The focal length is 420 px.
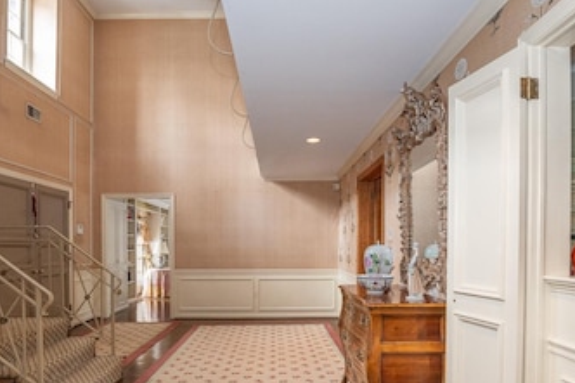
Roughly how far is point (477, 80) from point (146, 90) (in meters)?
6.42

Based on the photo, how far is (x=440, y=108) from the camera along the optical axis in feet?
9.61

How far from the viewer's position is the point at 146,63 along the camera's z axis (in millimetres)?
7579

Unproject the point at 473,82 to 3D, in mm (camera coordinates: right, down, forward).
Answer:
(917, -509, 2203)

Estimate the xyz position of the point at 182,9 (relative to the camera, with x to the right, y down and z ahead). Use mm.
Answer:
(-1800, -2986, 7612)

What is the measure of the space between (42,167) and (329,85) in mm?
4325

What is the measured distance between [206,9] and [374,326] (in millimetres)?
6750

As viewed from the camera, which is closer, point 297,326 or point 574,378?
point 574,378

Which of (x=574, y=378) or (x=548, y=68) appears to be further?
(x=548, y=68)

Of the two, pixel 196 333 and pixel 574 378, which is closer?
pixel 574 378

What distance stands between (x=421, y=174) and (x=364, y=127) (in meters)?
1.41

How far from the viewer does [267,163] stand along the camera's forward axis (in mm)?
6259

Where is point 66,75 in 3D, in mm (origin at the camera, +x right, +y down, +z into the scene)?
(-3354, -1678, 6545)

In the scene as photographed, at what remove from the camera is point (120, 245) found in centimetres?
760

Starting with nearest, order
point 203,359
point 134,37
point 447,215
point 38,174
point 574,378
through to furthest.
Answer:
point 574,378, point 447,215, point 203,359, point 38,174, point 134,37

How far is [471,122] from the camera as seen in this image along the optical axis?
2242 millimetres

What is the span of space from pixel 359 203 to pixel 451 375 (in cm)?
367

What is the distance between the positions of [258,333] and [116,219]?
356 centimetres

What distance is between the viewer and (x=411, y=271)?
3253 millimetres

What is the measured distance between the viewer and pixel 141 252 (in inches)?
393

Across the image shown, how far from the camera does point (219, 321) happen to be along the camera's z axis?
6739mm

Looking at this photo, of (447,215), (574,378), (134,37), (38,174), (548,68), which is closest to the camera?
(574,378)

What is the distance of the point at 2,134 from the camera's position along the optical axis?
490cm
